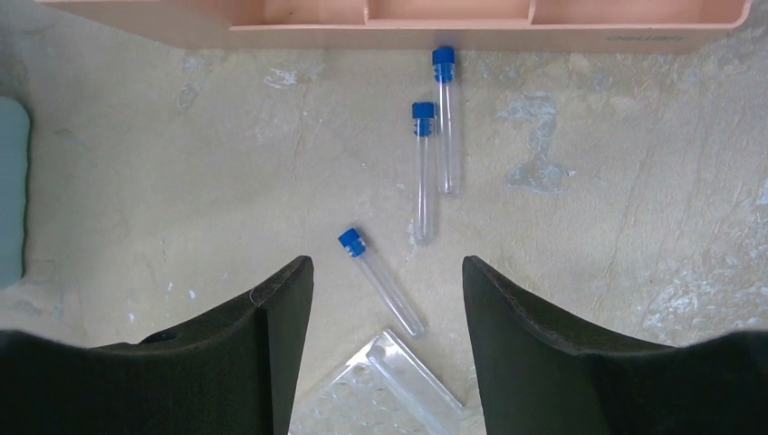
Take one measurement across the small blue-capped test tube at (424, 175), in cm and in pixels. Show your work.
Real span ≈ 8.6 cm
Edges: (424, 101), (425, 243)
Span in pixels = √((425 − 424)² + (243 − 101)²) = 142 px
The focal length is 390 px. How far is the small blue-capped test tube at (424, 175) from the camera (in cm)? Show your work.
Distance = focal length × real span ÷ span in pixels = 390 × 8.6 ÷ 142 = 23.6 cm
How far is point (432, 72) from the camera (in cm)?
23.3
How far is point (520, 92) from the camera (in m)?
0.222
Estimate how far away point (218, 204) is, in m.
0.289
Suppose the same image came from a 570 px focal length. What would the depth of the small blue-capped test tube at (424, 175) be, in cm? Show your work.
Distance = focal length × real span ÷ span in pixels = 570 × 8.6 ÷ 142 = 34.5 cm
